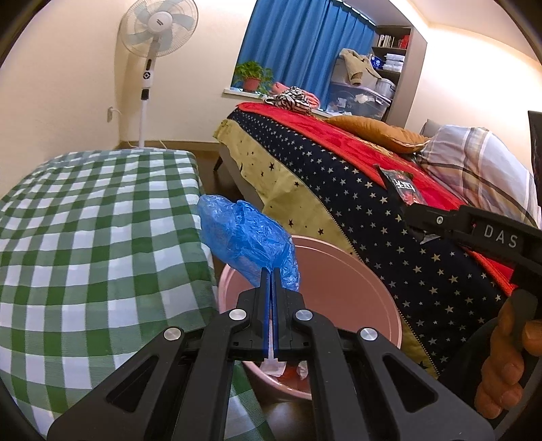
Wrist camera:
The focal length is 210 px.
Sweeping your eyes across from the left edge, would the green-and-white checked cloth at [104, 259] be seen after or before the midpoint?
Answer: Before
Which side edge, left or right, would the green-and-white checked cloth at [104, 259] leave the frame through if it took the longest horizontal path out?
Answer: Right
